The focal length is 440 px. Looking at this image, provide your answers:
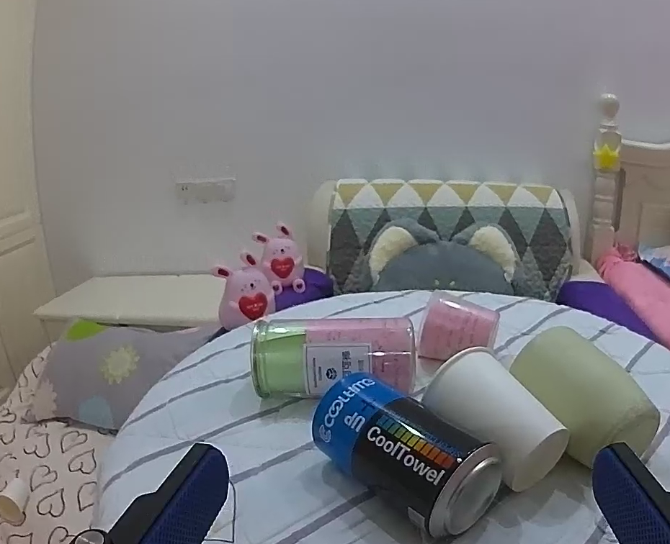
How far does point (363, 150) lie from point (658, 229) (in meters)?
0.971

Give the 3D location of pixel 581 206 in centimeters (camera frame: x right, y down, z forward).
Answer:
(75.5, -22.3, 122.0)

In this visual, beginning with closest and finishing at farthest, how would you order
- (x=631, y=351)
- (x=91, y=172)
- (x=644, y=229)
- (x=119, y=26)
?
(x=631, y=351)
(x=644, y=229)
(x=119, y=26)
(x=91, y=172)

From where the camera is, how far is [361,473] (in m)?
0.244

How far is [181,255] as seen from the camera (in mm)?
1624

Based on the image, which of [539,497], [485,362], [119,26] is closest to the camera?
[539,497]

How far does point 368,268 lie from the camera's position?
1.134 metres

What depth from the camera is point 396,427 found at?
23.7cm

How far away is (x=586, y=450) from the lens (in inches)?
9.26

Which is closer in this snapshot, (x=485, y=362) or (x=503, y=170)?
(x=485, y=362)

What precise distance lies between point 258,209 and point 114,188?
2.136 feet

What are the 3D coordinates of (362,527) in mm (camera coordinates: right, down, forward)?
(12, 150, 232)

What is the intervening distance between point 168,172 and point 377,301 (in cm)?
123.4

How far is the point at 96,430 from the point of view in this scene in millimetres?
1002

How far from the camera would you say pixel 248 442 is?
0.319 metres

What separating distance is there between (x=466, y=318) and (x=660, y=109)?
1240mm

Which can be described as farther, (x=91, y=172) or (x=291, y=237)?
(x=91, y=172)

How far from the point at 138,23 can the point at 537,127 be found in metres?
1.461

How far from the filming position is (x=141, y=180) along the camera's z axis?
1570 millimetres

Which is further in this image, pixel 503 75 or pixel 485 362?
pixel 503 75

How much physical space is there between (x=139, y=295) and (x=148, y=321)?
24.0 centimetres

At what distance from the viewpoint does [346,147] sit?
53.43 inches

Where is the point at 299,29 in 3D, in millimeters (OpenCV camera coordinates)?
(-140, -773, 1270)
